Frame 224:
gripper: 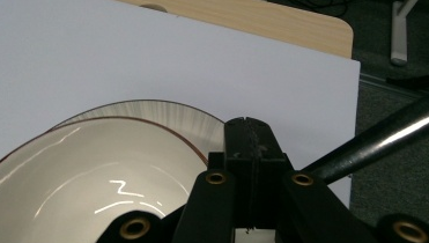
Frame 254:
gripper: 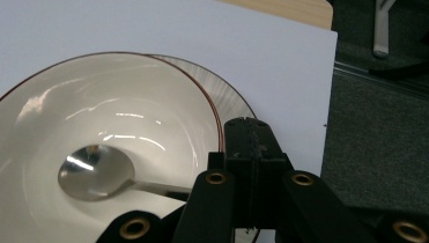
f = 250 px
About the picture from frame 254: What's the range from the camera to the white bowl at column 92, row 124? I'd say 6.7 in.
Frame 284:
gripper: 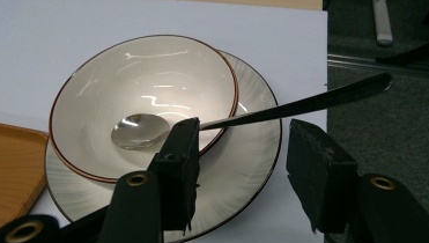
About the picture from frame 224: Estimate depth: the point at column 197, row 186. 2.7 in, roughly.
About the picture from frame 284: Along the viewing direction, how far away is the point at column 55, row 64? I'd estimate 11.7 in.
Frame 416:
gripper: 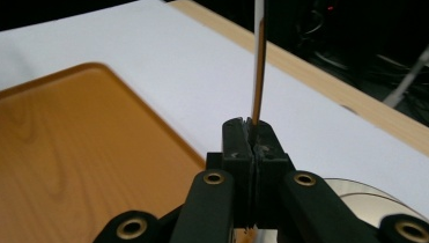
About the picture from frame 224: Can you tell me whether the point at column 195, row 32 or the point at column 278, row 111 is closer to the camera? The point at column 278, row 111 is the nearer one.
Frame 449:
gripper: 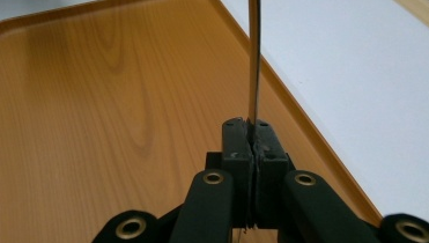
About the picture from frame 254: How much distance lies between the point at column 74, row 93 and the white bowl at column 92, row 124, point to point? 1.0 in or so.
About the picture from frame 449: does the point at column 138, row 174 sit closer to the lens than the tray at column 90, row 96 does Yes
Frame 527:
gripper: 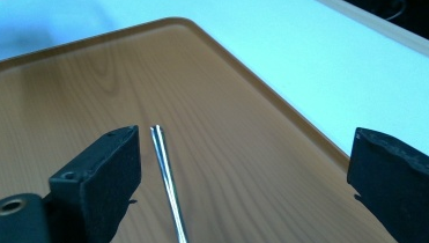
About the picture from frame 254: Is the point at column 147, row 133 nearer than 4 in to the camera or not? No
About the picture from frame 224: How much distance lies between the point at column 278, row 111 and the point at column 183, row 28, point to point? Looks like 5.5 in.
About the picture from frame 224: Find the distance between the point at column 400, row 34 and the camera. 49.2 in from the camera.
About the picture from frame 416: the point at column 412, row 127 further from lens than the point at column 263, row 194 Yes
